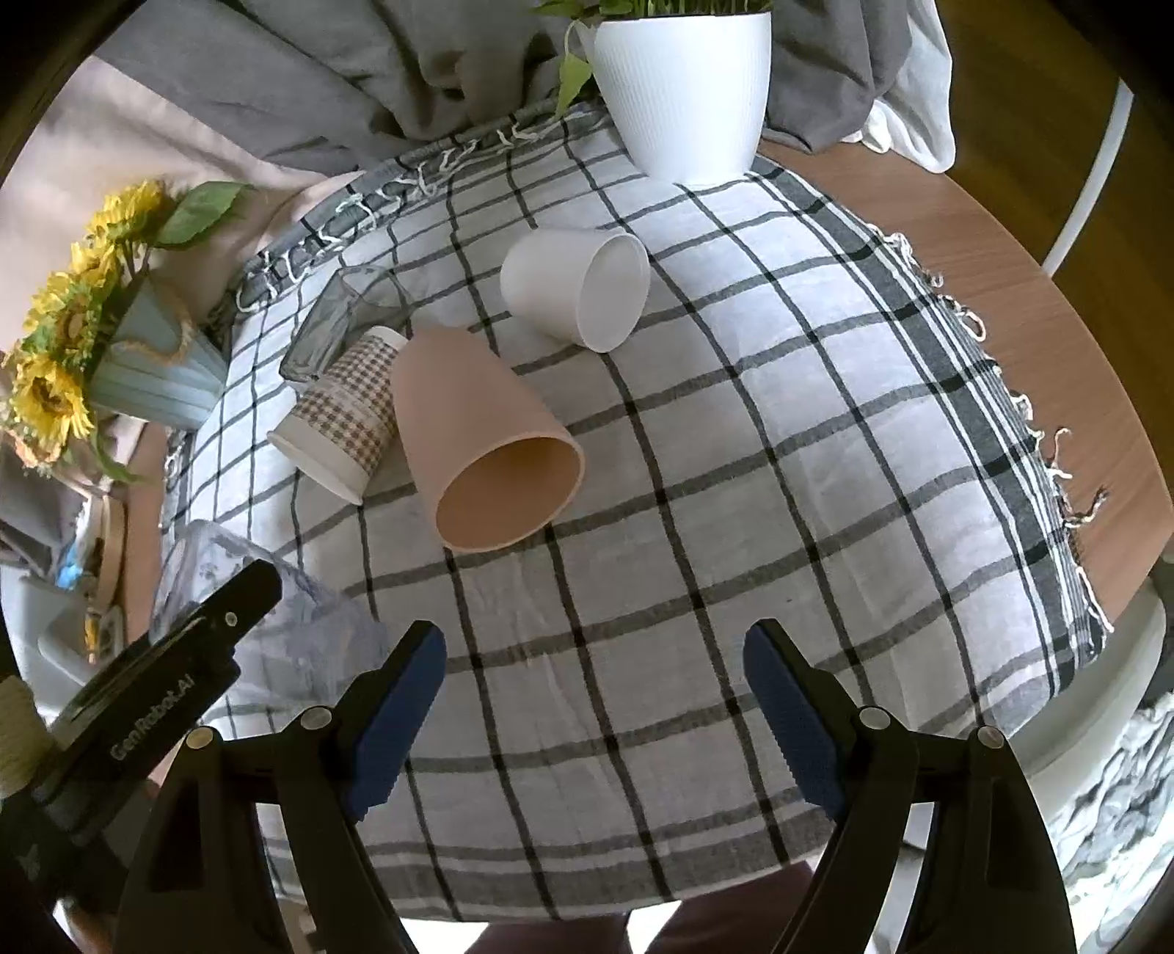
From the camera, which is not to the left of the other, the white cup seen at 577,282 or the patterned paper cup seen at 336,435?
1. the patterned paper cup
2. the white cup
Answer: 2.
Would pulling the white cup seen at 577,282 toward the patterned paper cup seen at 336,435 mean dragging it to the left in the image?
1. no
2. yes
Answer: 2.
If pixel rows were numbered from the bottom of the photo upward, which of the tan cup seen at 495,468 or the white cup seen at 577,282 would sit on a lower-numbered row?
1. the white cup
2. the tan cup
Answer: 2.
